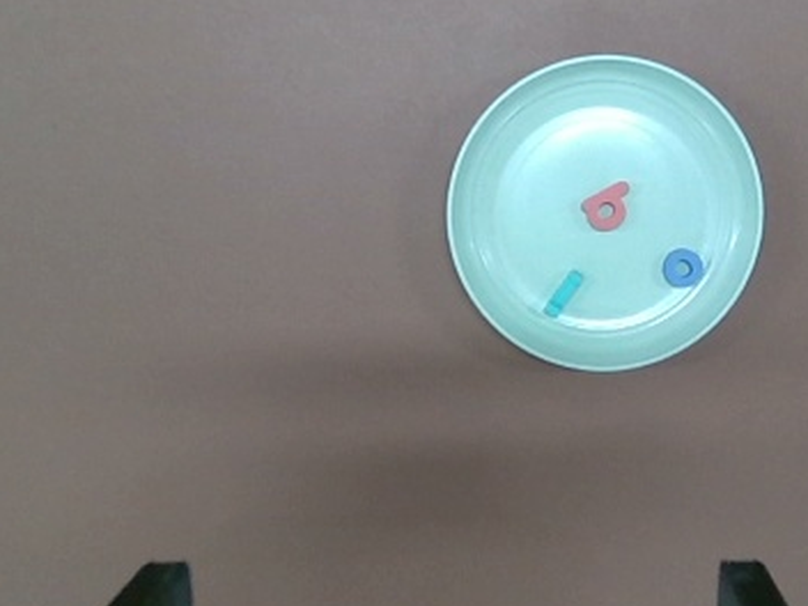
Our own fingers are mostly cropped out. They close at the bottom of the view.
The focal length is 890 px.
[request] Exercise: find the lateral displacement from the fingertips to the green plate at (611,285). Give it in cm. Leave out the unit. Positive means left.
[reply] -7.3
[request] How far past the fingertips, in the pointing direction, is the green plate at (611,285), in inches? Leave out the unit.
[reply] 16.4
